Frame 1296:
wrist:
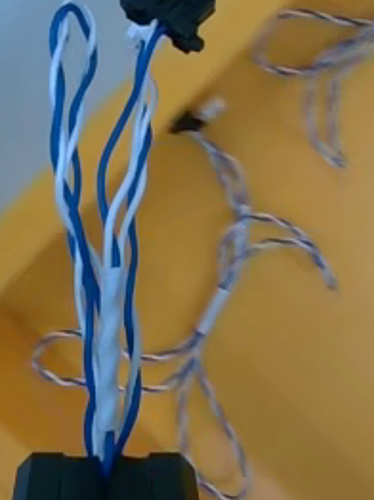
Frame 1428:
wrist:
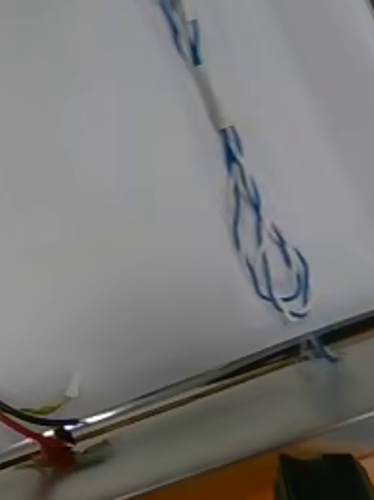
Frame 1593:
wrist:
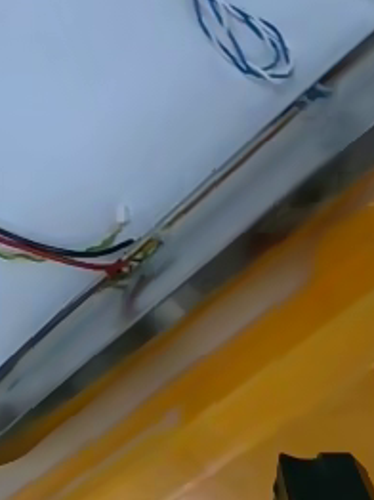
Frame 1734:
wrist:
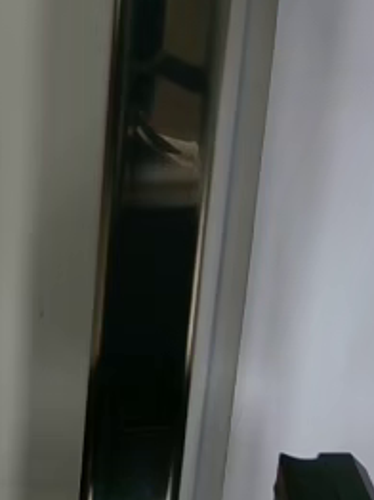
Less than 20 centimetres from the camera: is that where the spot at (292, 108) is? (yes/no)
Yes
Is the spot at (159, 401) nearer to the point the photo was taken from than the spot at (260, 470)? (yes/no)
Yes
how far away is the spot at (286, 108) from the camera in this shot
~10.9 centimetres
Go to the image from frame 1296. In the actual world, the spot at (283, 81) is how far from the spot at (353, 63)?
~2.7 centimetres
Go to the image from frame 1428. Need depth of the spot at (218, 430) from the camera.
~22.2 centimetres
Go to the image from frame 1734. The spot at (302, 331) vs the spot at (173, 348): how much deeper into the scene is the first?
~3.5 centimetres
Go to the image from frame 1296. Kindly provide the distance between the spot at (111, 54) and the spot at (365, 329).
~14.4 centimetres
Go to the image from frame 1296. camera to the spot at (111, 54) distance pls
~27.0 centimetres
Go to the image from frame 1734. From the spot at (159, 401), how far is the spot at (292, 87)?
~4.7 centimetres
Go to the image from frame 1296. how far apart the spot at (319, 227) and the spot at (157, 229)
~6.1 centimetres
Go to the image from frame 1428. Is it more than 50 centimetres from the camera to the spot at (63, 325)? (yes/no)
No
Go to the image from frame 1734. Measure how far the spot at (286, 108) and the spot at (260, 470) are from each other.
~6.2 centimetres
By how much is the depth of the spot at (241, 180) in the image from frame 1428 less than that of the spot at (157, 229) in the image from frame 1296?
7.3 centimetres
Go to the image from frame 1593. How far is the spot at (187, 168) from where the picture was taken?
~24.5 centimetres
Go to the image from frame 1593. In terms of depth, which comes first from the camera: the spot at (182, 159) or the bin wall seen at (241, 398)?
The bin wall seen at (241, 398)
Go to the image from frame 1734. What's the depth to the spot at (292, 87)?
~10.7 centimetres
